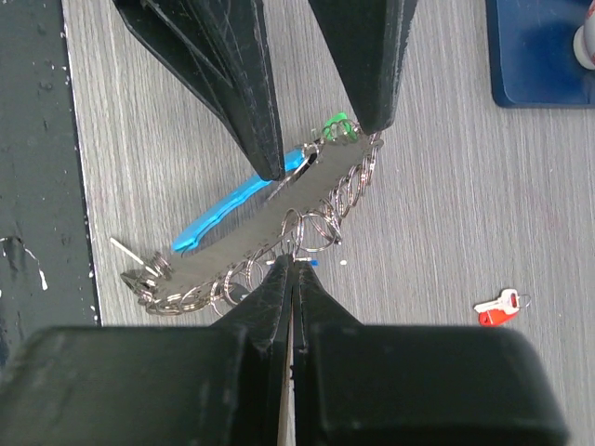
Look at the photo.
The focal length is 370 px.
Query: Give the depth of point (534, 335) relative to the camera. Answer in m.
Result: about 0.371m
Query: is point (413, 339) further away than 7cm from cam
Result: no
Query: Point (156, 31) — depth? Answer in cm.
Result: about 12.5cm
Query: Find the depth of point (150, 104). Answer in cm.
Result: about 26.3cm
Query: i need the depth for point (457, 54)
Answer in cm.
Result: about 33.9cm
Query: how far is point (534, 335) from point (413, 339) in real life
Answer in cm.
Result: about 42.3cm
